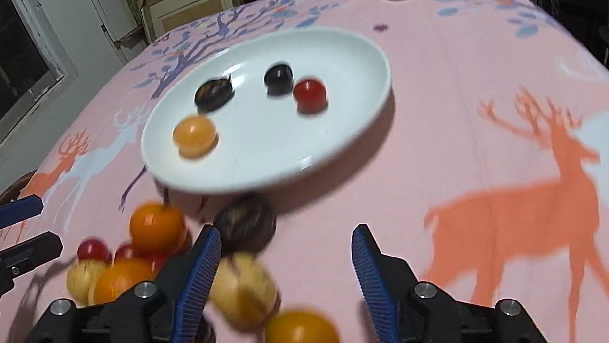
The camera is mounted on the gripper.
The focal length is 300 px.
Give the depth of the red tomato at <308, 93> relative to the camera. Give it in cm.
It's 26.7 cm away.
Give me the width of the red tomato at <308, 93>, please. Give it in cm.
It's about 2.8 cm across.
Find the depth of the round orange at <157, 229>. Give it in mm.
Roughly 198 mm from the viewpoint.
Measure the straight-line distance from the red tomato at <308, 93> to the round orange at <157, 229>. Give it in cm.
I'd say 16.9 cm.
